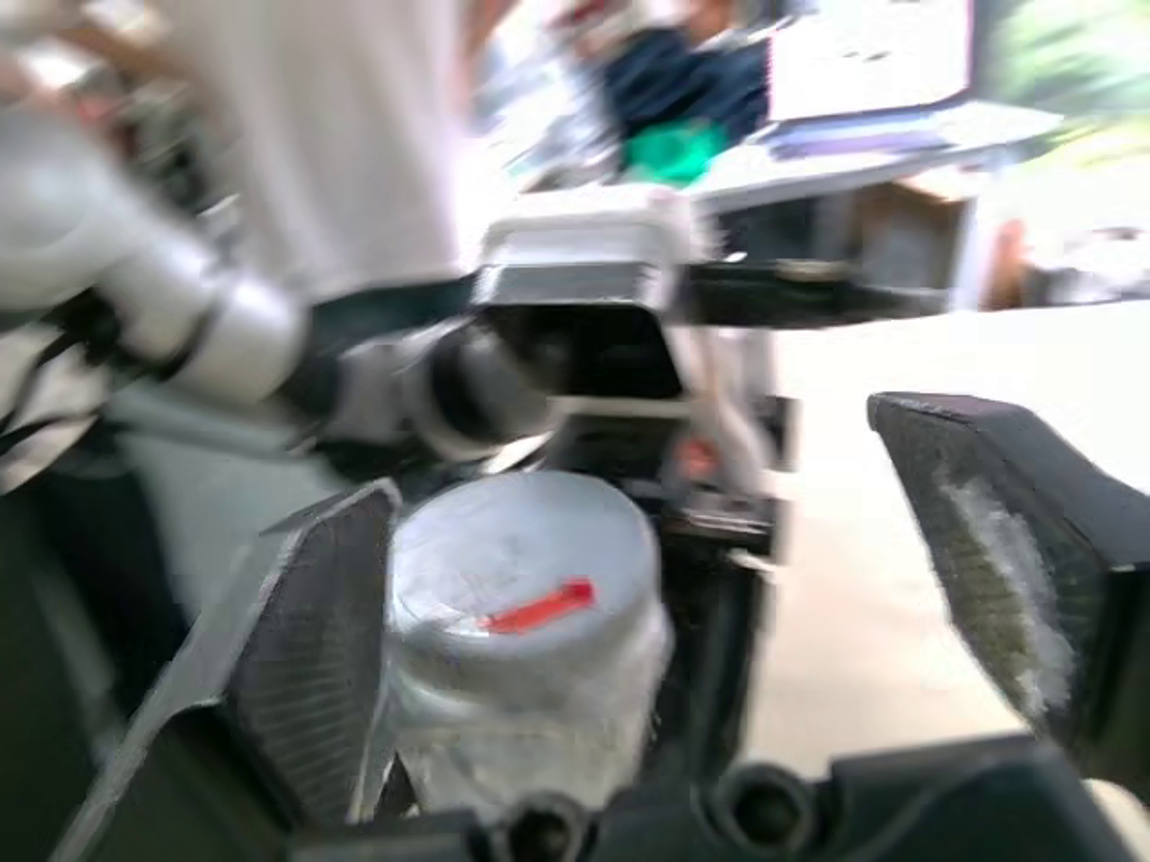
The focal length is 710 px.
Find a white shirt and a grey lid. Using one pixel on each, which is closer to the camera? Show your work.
White shirt: at (353, 160), depth ≈ 94.5 cm
Grey lid: at (493, 546), depth ≈ 11.4 cm
Depths: 11.4 < 94.5
Closer: grey lid
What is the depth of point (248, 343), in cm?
28.2
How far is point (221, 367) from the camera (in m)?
0.28
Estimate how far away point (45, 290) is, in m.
0.23
